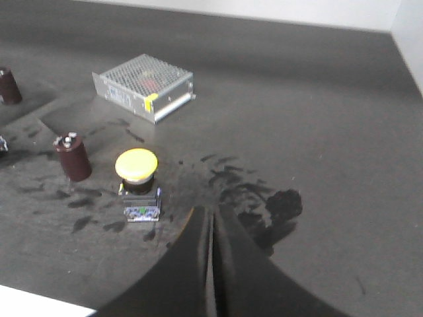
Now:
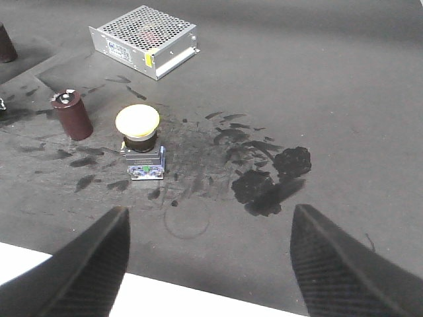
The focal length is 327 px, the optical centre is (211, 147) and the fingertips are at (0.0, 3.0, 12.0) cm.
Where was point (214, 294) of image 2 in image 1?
out of view
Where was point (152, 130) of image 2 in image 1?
[149, 173]
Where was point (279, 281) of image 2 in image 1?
out of view
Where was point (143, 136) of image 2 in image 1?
[141, 179]
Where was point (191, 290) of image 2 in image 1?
out of view
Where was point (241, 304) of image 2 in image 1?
out of view
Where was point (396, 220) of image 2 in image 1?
[385, 264]
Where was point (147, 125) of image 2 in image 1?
[145, 168]
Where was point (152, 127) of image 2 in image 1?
[149, 171]
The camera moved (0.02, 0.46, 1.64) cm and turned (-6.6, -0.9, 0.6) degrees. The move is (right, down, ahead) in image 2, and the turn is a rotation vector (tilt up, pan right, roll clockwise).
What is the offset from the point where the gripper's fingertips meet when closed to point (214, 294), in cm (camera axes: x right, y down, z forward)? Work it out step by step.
Same point in image 1: out of view, so can't triangulate
Depth by eye ≈ 24.3 cm
Right of the camera = (x − centre x) × depth ÷ focal length = (214 − 211) × 24.3 ÷ 327 = 0.2 cm
Down from the camera = (y − centre y) × depth ÷ focal length = (294 − 147) × 24.3 ÷ 327 = 10.9 cm
From the fingertips = (right, down, depth) − fingertips = (0.2, 10.9, 24.3) − (0.0, 3.0, 12.0) = (0.2, 7.9, 12.3) cm
Would closing now pinch that exact spot? no
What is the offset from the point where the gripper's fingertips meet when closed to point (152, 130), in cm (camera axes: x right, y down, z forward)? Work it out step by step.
Same point in image 1: (149, 173)
Lens distortion: small
With the camera's turn undone = (149, 173) rotated by (6.6, 0.9, -0.6) degrees = (155, 136)
Shift in y = 136 − 130 = 6 px, too small to triangulate
Depth by eye ≈ 29.1 cm
Right of the camera = (x − centre x) × depth ÷ focal length = (152 − 211) × 29.1 ÷ 327 = -5.3 cm
Down from the camera = (y − centre y) × depth ÷ focal length = (130 − 147) × 29.1 ÷ 327 = -1.5 cm
From the fingertips = (right, down, depth) − fingertips = (-5.3, -1.5, 29.1) − (0.0, 3.0, 12.0) = (-5.3, -4.5, 17.1) cm
Would closing now pinch that exact spot? no
